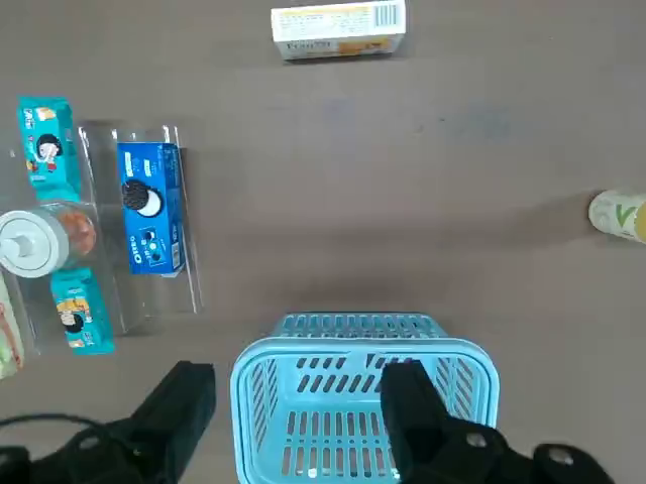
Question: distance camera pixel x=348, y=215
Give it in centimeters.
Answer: 59.7 cm

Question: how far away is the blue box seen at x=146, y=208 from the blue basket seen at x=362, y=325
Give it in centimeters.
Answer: 34.2 cm

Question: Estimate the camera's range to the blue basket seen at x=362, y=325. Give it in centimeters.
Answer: 57.8 cm

